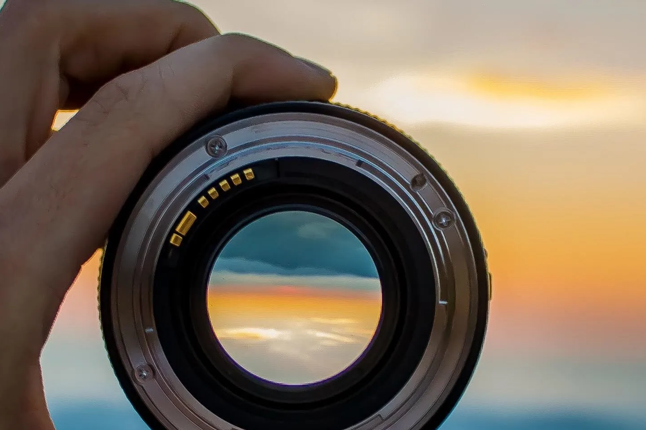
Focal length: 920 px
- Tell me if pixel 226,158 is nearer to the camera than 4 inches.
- no
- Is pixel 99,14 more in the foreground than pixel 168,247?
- no
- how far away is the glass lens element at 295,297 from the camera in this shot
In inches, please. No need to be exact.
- around 7 inches
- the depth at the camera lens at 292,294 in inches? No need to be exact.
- around 7 inches
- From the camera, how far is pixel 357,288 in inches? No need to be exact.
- around 7 inches
